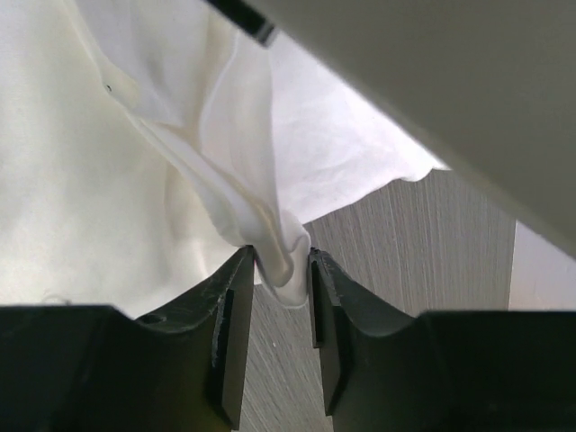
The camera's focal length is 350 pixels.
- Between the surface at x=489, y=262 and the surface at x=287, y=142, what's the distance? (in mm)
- 338 millimeters
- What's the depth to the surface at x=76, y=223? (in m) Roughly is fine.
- 0.14 meters
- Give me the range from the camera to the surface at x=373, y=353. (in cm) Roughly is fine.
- 5 centimeters
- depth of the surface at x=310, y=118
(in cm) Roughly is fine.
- 20 centimeters
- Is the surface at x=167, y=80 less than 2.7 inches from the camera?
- no
